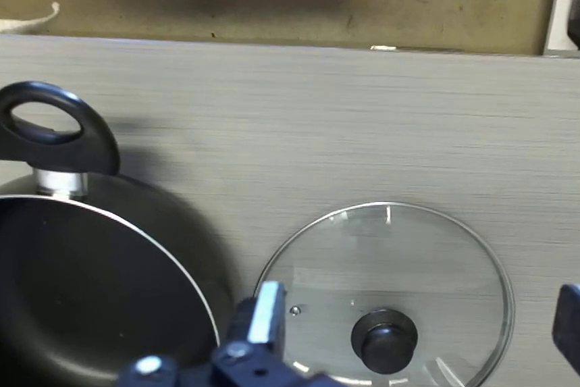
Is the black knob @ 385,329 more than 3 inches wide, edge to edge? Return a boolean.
false

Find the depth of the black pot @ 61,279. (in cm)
46.5 centimetres

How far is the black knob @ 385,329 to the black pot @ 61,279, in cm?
30.5 centimetres

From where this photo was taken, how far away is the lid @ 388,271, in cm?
45.9 centimetres

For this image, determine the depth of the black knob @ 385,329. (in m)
0.422 metres

